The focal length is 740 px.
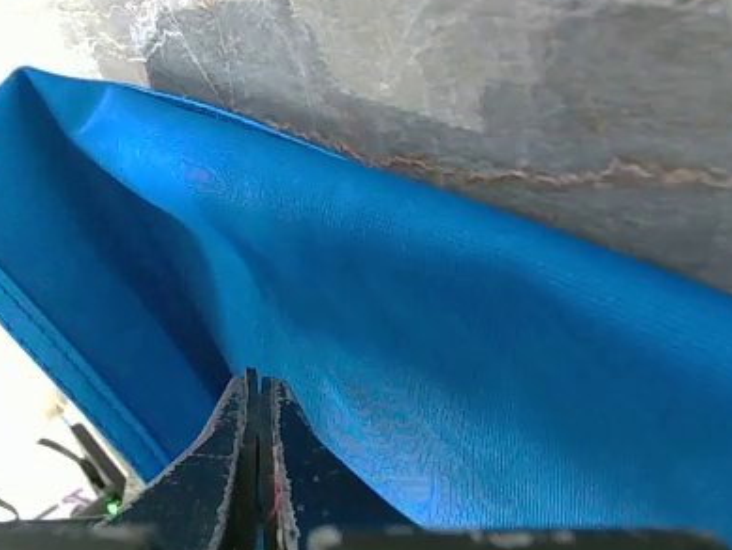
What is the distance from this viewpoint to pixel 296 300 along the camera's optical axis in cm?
14.0

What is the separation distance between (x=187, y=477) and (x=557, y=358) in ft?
0.161

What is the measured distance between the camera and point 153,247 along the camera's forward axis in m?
0.170

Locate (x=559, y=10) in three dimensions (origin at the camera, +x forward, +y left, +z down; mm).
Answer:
(75, -19, -26)

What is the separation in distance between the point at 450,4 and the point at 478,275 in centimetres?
3.3

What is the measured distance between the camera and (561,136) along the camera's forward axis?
0.271ft

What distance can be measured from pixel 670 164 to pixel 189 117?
0.092 meters

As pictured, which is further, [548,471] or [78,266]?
[78,266]

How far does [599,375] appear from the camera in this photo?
0.090 meters

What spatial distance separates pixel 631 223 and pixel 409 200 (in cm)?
3.1

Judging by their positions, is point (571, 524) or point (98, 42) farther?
point (98, 42)

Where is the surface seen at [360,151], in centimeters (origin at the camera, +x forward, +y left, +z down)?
(11.1, 0.1, -1.8)

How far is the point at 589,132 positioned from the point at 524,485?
0.058 meters

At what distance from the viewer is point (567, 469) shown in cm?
10.4

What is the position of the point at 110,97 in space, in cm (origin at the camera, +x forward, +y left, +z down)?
(15.4, 5.5, -3.8)

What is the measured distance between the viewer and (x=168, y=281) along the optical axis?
0.567ft

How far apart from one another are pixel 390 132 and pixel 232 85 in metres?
0.040

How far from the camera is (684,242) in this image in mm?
78

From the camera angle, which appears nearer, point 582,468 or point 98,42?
point 582,468

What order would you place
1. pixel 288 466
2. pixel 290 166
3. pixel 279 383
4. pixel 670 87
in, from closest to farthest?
1. pixel 670 87
2. pixel 288 466
3. pixel 290 166
4. pixel 279 383

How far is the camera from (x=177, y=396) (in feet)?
0.565

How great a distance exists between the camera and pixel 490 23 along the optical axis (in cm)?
8.2

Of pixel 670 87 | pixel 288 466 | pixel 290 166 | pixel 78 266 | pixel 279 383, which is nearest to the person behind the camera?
pixel 670 87
